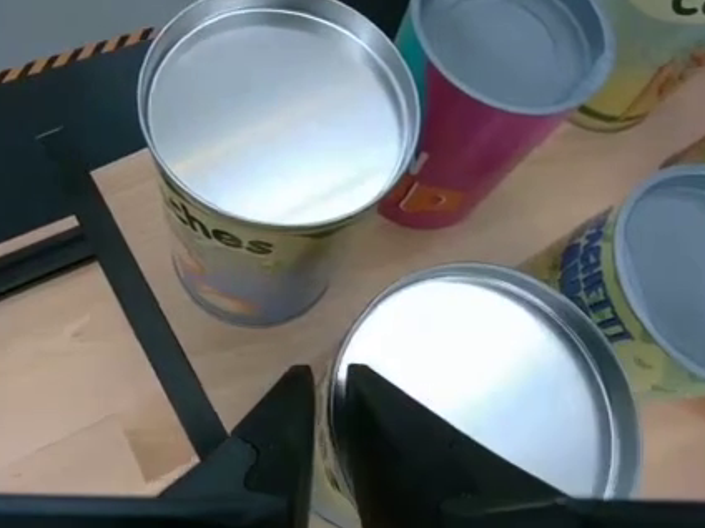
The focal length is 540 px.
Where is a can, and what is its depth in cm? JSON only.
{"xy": [280, 100], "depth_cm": 12.7}
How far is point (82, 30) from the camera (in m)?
1.43
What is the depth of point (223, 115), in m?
0.12
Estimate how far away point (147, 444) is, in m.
0.33
